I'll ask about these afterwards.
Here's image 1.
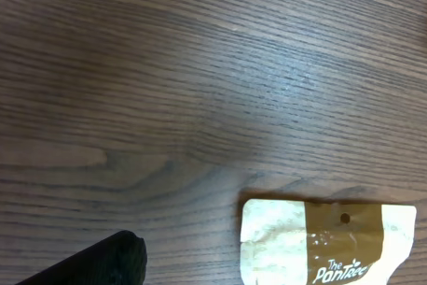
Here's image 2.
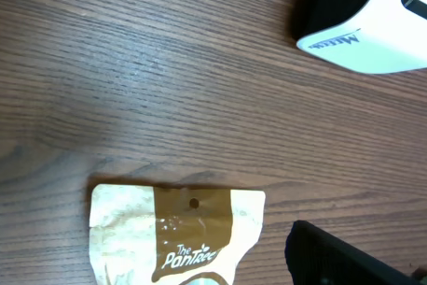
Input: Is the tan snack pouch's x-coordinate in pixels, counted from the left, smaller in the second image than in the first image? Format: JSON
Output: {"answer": "yes"}
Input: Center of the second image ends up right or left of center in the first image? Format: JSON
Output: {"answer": "right"}
